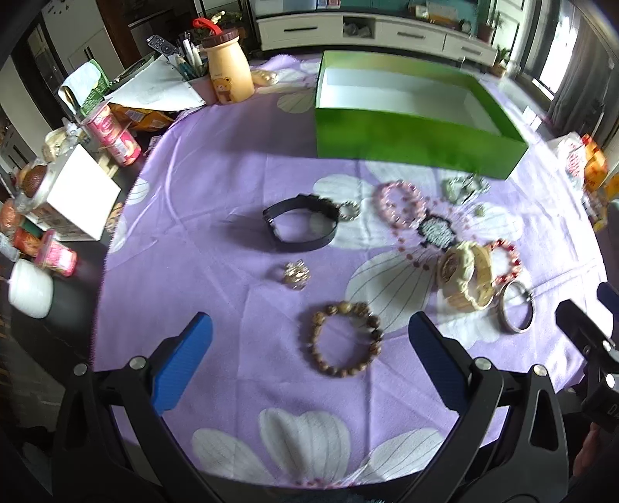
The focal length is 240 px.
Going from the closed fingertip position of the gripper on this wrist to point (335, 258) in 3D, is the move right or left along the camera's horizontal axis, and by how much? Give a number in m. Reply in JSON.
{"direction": "right", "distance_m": 0.024}

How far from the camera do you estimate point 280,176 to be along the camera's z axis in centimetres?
26.8

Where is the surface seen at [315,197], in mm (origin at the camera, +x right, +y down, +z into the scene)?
(6, -46, 229)

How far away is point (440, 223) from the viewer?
22.9cm

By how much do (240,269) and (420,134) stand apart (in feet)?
0.78

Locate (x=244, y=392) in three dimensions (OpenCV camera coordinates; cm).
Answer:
(-5.6, 12.6, 17.0)

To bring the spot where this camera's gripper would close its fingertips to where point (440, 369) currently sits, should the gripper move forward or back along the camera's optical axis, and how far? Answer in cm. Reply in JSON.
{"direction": "back", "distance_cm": 5.5}

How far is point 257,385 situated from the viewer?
0.567ft

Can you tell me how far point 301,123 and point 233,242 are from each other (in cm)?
20.1

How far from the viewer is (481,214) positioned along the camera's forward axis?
0.753ft

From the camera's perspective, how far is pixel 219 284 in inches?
8.46

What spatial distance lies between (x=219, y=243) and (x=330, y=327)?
13.7cm

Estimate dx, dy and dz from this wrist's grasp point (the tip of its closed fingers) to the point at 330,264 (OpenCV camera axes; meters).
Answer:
(0.019, -0.017, 0.087)

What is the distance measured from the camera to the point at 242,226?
0.24 meters

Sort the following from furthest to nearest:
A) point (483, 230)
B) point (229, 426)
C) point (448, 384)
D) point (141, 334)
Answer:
point (483, 230) > point (141, 334) > point (229, 426) > point (448, 384)

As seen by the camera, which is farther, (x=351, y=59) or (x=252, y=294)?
(x=351, y=59)

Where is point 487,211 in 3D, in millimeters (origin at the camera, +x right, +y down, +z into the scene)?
(219, -42, 232)

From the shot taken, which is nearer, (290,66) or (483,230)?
(483,230)

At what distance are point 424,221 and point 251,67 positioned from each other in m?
0.51

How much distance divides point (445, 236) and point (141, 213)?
14.75 inches

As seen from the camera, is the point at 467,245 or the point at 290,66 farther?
the point at 290,66

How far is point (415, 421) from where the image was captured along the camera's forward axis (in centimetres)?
14.8

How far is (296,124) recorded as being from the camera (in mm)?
312

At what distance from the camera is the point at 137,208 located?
26.8 centimetres

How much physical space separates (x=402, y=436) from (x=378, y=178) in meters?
0.27

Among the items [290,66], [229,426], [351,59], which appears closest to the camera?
[229,426]

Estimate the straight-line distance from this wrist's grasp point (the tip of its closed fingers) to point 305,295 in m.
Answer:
0.08
